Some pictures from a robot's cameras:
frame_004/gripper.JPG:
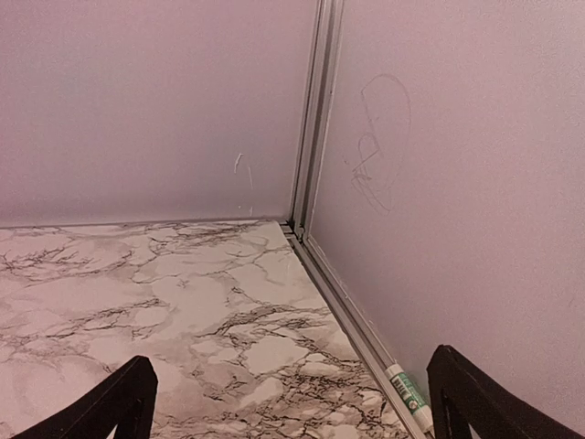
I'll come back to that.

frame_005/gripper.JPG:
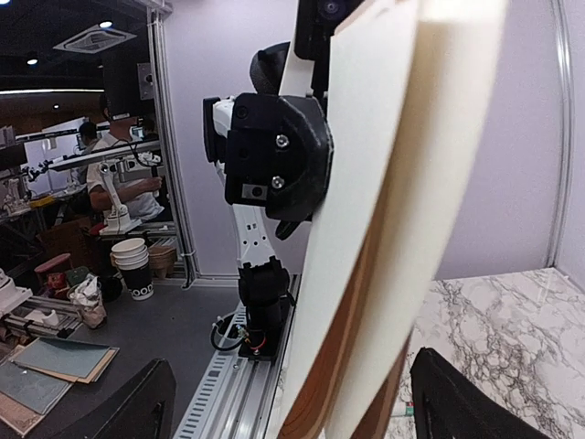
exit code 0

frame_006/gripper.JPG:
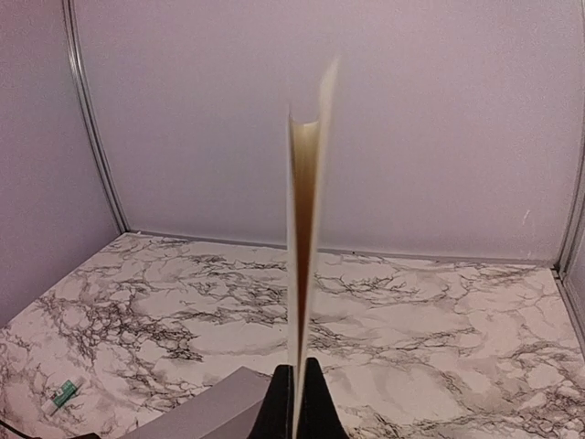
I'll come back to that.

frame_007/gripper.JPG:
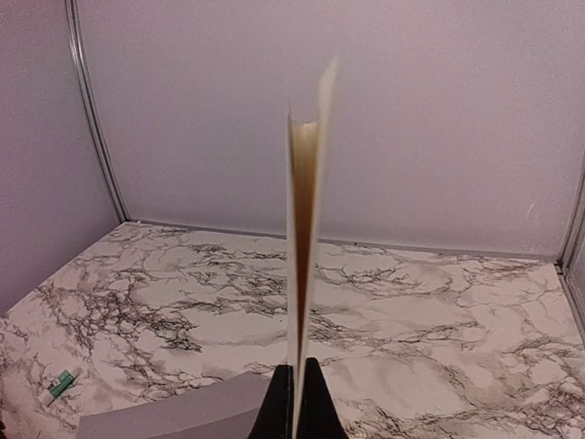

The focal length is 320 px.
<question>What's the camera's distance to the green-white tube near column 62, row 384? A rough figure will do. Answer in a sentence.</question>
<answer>Along the camera's viewing axis, the green-white tube near column 62, row 384 is 14 inches out.</answer>
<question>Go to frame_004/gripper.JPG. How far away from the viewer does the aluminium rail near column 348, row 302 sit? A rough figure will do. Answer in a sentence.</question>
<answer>The distance between the lens and the aluminium rail near column 348, row 302 is 15 inches.</answer>
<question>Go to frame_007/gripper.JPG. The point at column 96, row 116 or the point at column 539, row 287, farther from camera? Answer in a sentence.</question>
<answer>From the camera's viewpoint, the farther of the point at column 96, row 116 and the point at column 539, row 287 is the point at column 96, row 116.</answer>
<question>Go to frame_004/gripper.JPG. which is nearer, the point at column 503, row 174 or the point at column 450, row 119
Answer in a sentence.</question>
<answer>In the comparison between the point at column 503, row 174 and the point at column 450, row 119, the closer to the camera is the point at column 503, row 174.</answer>
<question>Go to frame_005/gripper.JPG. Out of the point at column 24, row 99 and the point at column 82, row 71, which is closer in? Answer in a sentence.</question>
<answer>In the depth comparison of the point at column 24, row 99 and the point at column 82, row 71, the closer one is the point at column 24, row 99.</answer>
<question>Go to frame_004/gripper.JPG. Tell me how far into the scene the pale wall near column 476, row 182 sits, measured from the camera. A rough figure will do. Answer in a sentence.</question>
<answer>Seen from the camera, the pale wall near column 476, row 182 lies at a depth of 9 inches.</answer>
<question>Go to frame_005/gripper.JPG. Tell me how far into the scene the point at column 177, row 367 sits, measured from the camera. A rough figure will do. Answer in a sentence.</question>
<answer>The z-distance from the camera to the point at column 177, row 367 is 20 inches.</answer>
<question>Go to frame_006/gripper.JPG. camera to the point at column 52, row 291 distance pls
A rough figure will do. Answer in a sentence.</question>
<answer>The camera sees the point at column 52, row 291 at a depth of 25 inches.</answer>
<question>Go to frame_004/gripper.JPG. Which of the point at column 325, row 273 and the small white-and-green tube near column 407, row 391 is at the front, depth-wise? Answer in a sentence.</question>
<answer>In the depth comparison of the point at column 325, row 273 and the small white-and-green tube near column 407, row 391, the closer one is the small white-and-green tube near column 407, row 391.</answer>
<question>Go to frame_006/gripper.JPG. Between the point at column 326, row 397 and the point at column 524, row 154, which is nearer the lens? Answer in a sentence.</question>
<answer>Weighing the point at column 524, row 154 against the point at column 326, row 397 for camera distance, the nearer is the point at column 326, row 397.</answer>
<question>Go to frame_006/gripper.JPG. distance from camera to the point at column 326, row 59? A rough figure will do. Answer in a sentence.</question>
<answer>The camera sees the point at column 326, row 59 at a depth of 20 inches.</answer>
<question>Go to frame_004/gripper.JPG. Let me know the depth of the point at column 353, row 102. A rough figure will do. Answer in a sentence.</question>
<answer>Measured from the camera, the point at column 353, row 102 is 16 inches away.</answer>
